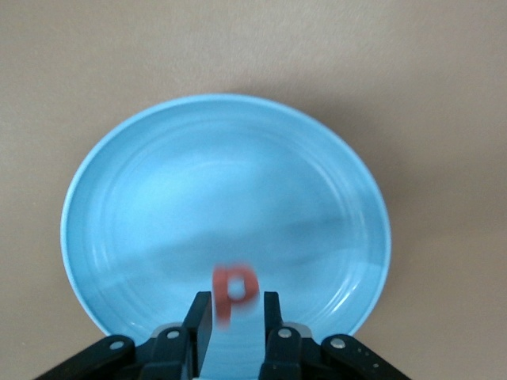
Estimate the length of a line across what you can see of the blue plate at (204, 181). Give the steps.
Actual span ≈ 18.6 cm
Edges: (61, 220), (386, 216)
Span in pixels = √((386 - 61)² + (220 - 216)²) = 325 px
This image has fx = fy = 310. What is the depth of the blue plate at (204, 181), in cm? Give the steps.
Depth = focal length · actual span / span in pixels = 310 · 18.6 / 325 = 17.7 cm
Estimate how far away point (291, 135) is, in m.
0.172
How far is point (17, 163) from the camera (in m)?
0.193
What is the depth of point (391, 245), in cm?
21.1
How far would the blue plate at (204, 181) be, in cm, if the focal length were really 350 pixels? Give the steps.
Depth = focal length · actual span / span in pixels = 350 · 18.6 / 325 = 20.0 cm
